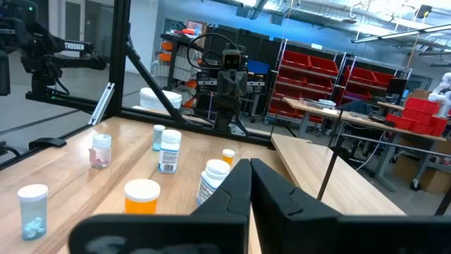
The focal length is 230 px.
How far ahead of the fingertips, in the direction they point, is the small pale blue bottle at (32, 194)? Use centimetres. About 11.5 centimetres along the axis.
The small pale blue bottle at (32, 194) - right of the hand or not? Nope
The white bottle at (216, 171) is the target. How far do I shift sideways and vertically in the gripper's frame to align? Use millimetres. It's 26 millimetres to the left and 134 millimetres down in the gripper's frame.
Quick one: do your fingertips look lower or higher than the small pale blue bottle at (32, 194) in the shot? In the shot, the fingertips appear higher than the small pale blue bottle at (32, 194).
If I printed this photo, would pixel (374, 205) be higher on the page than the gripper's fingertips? Nope.
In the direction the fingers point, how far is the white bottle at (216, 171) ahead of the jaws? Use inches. Roughly 8.5 inches.
